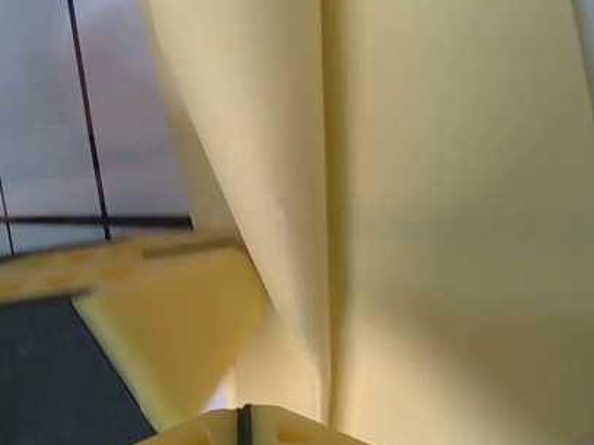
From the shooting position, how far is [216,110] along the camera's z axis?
12.2 cm

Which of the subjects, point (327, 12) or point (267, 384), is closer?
point (327, 12)

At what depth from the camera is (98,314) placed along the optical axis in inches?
3.94

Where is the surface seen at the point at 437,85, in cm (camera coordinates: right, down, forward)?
(2.2, -2.2, 9.5)

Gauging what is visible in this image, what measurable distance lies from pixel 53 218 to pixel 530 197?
180mm

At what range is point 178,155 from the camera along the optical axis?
0.148m

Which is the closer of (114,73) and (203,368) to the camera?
(203,368)

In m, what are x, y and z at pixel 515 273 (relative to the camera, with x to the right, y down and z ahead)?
(0.033, 0.008, 0.092)

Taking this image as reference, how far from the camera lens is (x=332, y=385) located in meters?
0.124

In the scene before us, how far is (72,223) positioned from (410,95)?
14.7cm

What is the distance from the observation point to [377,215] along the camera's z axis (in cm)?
10.8

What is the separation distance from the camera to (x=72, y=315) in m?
0.100

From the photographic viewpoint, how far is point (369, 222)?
109mm

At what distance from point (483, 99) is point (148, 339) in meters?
0.070

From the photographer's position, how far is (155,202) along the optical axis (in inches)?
6.30

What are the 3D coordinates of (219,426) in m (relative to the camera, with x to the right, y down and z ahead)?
(-0.011, 0.029, 0.081)

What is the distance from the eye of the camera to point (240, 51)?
0.116 meters

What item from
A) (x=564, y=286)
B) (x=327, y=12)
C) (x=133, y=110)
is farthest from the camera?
(x=133, y=110)

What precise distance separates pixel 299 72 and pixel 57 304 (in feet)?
0.205

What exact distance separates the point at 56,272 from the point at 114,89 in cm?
6.7

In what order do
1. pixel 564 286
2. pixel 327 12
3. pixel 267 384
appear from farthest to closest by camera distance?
pixel 267 384, pixel 327 12, pixel 564 286
